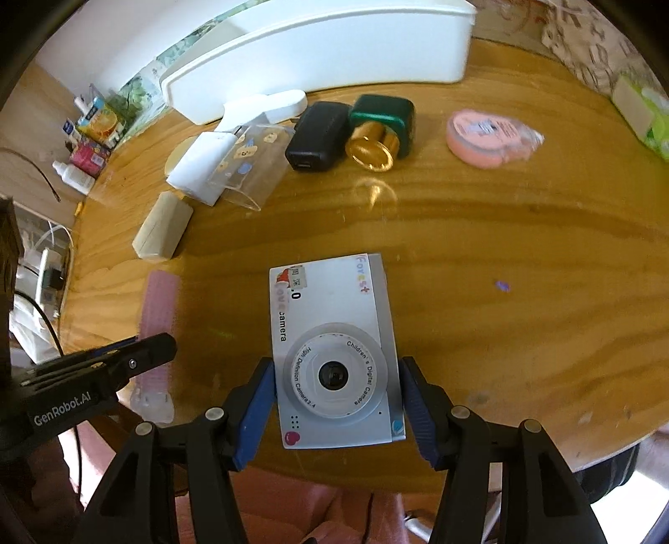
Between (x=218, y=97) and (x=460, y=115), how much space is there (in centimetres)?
22.2

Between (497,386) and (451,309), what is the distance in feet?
0.160

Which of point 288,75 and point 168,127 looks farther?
point 168,127

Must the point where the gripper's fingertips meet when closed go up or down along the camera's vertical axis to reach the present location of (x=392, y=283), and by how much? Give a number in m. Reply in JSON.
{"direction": "up", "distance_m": 0.043}

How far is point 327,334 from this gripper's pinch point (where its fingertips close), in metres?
0.033

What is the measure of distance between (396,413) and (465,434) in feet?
0.123

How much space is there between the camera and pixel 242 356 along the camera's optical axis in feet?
0.479

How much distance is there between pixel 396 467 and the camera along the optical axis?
111 mm

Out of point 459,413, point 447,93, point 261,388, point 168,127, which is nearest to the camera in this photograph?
point 459,413

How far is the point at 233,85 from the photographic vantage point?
16.8 cm

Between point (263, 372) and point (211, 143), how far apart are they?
17.9cm

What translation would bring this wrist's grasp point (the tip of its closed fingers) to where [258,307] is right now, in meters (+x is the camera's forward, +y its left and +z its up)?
(0.021, 0.049, 0.030)

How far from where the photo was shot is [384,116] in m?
0.118

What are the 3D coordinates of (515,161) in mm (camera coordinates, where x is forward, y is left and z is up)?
(130, -122, 93)

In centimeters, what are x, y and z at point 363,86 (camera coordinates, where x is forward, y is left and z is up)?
(17.7, -2.3, 19.0)

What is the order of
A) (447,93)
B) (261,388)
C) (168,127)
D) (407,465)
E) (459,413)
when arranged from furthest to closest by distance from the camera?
(168,127), (447,93), (407,465), (261,388), (459,413)

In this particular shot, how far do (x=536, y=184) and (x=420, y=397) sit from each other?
0.158 meters

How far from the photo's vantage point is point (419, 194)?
142 millimetres

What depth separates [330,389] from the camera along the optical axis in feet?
0.320

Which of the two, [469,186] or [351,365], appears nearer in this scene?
[351,365]

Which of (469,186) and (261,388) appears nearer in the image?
(261,388)

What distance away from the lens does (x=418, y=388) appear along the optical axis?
85 mm

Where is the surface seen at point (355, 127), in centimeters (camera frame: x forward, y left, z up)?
(13.2, -1.0, 10.1)

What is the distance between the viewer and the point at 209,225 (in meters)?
0.178

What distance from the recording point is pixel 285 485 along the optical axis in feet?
0.401

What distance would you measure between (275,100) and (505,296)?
0.757ft

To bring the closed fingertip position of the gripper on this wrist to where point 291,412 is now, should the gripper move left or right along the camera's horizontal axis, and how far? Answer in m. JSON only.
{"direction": "left", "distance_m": 0.021}
